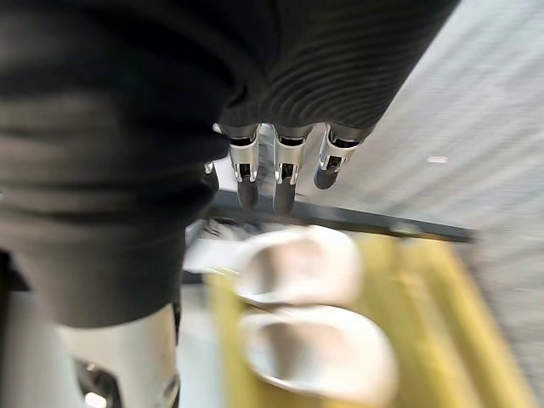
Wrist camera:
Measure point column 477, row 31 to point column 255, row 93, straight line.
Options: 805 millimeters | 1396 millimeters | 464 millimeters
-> 805 millimeters
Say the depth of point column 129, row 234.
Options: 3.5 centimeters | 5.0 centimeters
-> 5.0 centimeters
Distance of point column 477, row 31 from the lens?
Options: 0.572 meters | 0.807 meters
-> 0.572 meters
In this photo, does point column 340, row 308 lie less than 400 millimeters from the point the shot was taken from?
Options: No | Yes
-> Yes
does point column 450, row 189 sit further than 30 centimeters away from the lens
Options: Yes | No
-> Yes
